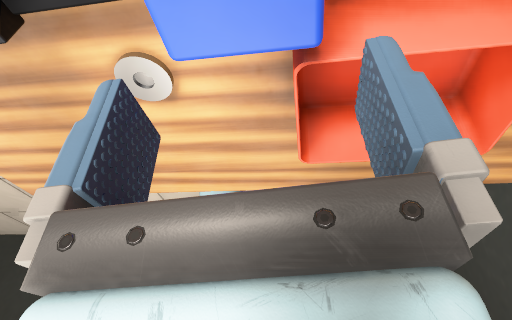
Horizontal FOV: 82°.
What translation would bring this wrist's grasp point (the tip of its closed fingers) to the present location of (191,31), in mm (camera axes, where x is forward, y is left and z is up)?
(46, 34, 48)

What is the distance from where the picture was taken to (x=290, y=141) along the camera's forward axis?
424 mm

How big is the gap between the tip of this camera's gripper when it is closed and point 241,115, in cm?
25.8

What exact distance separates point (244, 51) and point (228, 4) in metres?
0.030

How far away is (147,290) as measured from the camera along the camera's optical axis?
0.062 meters

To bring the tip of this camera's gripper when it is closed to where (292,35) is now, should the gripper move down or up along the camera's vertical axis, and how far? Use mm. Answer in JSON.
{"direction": "up", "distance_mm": 45}

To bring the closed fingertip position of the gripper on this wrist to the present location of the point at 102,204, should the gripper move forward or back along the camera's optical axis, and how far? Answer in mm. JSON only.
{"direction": "back", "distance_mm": 30}

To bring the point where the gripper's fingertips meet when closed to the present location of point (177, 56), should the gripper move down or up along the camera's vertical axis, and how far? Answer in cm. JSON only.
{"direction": "up", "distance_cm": 3.9}

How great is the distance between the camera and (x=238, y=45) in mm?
181

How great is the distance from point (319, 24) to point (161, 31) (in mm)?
93

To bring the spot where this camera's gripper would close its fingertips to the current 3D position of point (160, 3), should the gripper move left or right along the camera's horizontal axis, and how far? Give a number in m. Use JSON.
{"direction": "left", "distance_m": 0.049}

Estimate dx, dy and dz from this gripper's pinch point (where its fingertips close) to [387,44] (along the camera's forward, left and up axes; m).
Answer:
(-0.026, -0.050, 0.012)

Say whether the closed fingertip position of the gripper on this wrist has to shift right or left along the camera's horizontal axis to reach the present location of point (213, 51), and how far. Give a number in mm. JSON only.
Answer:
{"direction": "left", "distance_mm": 23}

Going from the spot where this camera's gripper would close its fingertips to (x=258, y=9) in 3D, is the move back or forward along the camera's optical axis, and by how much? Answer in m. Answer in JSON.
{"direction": "forward", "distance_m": 0.033}

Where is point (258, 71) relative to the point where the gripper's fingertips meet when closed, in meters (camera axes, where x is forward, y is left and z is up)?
(0.197, -0.007, 0.070)

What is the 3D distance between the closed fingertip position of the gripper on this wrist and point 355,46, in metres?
0.122

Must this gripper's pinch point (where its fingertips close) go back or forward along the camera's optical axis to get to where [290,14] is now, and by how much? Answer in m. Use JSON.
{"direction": "forward", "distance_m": 0.035}

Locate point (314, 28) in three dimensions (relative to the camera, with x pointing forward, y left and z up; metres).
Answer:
(0.169, -0.034, 0.076)

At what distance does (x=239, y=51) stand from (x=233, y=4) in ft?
0.097

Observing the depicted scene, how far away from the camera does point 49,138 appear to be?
449 millimetres
